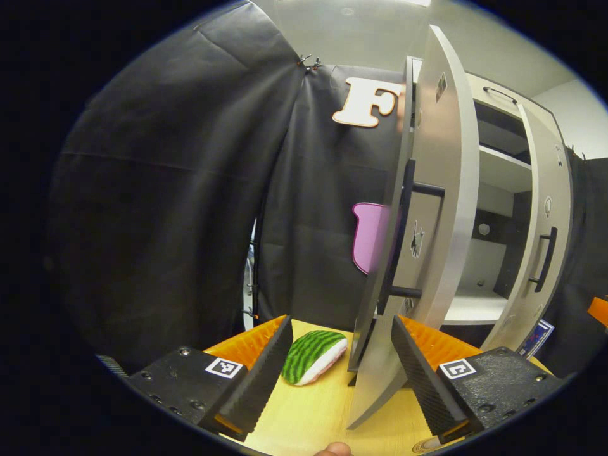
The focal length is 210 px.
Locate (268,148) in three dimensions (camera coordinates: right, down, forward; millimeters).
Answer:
(-139, -319, 670)

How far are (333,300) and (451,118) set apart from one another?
76.5 cm

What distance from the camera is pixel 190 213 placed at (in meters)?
0.459

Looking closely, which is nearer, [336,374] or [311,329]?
[336,374]

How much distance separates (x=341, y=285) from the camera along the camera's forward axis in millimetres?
726

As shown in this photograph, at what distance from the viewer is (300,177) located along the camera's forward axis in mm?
741

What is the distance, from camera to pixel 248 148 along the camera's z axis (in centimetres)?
59.5

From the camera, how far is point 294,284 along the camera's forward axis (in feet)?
2.553

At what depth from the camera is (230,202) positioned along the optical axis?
1.948ft

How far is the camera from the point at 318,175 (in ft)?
2.389

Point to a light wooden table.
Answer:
(312, 418)

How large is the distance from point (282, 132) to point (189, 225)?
512mm

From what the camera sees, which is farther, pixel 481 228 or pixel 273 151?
pixel 273 151

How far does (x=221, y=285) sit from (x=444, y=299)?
0.643 m

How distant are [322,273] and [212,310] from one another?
17.00 inches

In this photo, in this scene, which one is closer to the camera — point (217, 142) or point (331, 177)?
point (217, 142)

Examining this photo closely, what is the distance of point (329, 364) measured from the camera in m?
0.434

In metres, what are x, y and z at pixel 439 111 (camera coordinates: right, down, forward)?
(0.140, -0.150, 0.150)
